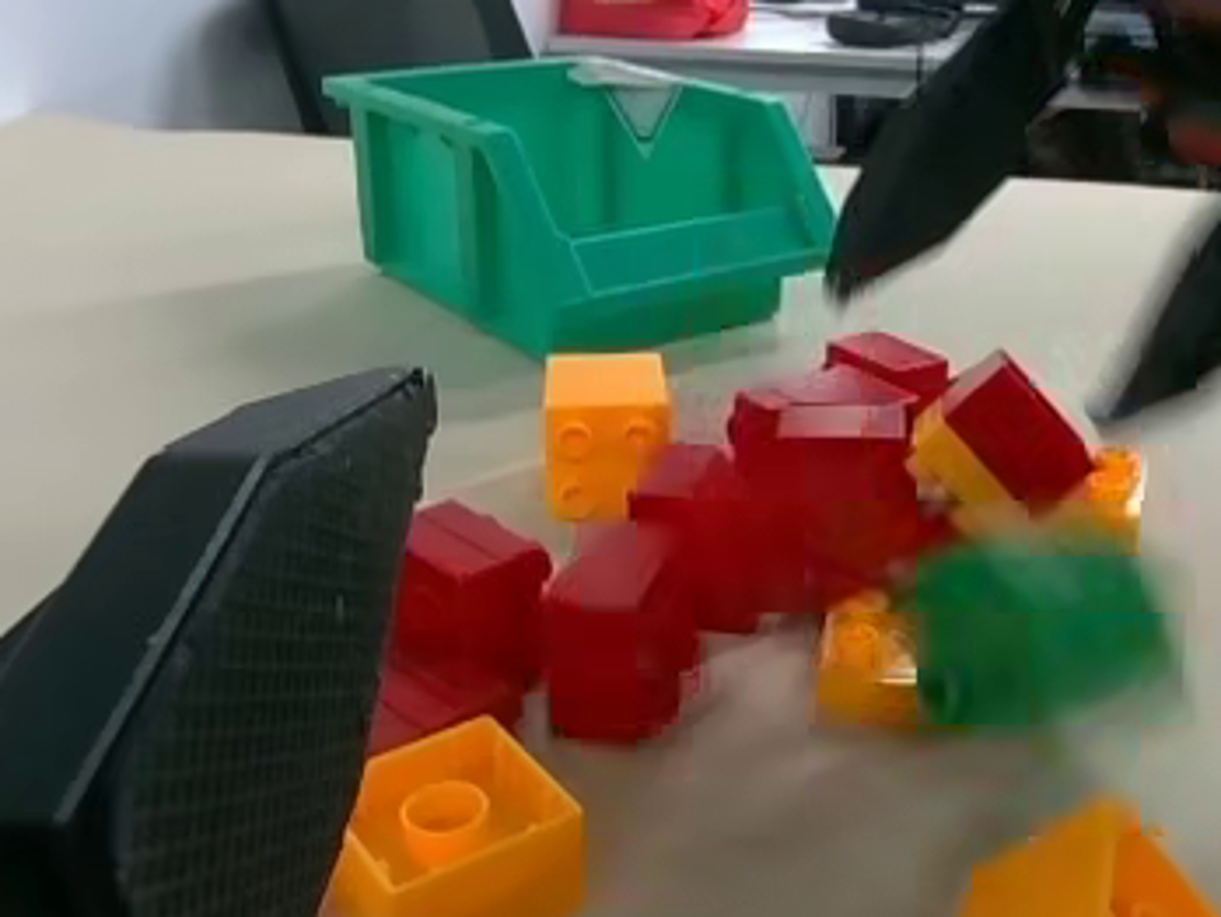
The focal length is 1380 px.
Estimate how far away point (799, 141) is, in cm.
52.2
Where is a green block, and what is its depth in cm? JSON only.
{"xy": [1040, 628], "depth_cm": 25.2}
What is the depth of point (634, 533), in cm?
28.2
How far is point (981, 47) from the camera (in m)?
0.27
